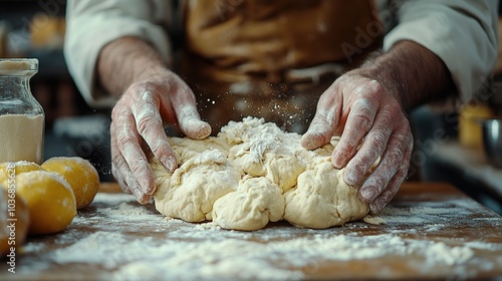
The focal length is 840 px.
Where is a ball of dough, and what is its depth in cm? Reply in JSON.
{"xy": [256, 180], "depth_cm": 107.4}
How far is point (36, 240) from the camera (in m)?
0.98
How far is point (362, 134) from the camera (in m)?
1.07
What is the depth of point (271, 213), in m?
1.04
